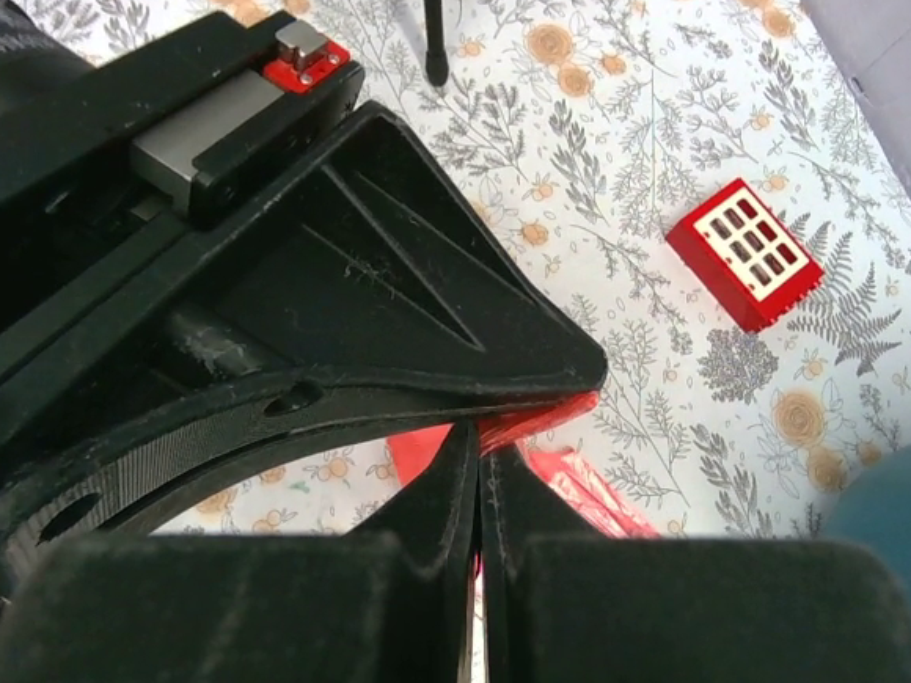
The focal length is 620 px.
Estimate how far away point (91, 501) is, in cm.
7.9
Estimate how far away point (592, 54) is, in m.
0.515
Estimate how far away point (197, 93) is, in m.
0.094
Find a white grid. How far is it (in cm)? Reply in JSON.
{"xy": [742, 230], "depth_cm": 44.9}
